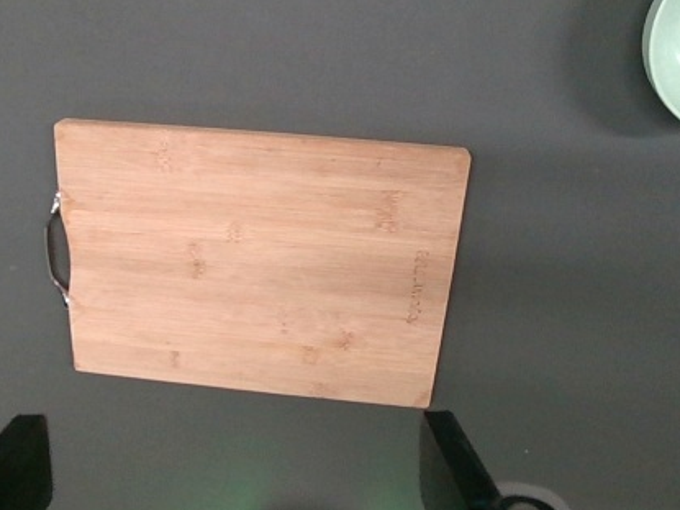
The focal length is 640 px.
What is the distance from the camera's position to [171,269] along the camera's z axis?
537mm

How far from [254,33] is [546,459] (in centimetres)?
46.7

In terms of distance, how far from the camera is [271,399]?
1.975 ft

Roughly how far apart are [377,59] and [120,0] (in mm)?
201

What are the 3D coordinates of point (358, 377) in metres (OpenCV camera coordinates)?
(0.015, 0.109, 0.579)

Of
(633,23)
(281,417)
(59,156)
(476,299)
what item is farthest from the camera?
(281,417)

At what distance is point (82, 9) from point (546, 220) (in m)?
0.402

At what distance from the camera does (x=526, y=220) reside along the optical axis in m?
0.527

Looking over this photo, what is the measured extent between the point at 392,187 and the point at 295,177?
76 mm

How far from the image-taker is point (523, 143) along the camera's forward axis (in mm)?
502

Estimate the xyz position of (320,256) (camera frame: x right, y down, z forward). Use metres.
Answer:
(-0.017, 0.001, 0.529)

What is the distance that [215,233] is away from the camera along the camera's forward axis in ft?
1.712

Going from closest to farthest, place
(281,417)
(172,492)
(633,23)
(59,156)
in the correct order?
(633,23), (59,156), (281,417), (172,492)

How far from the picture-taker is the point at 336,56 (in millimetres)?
474

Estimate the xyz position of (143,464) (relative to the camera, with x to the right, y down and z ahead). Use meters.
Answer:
(-0.199, 0.212, 0.638)

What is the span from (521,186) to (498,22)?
128 millimetres

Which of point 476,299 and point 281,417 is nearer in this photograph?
point 476,299

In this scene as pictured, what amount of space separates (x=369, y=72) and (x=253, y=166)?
115 mm

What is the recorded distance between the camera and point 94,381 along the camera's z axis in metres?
0.598

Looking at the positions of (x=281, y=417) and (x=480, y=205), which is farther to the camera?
(x=281, y=417)

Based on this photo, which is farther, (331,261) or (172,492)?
(172,492)

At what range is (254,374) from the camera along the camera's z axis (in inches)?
22.83

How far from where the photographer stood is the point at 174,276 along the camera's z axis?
0.539m
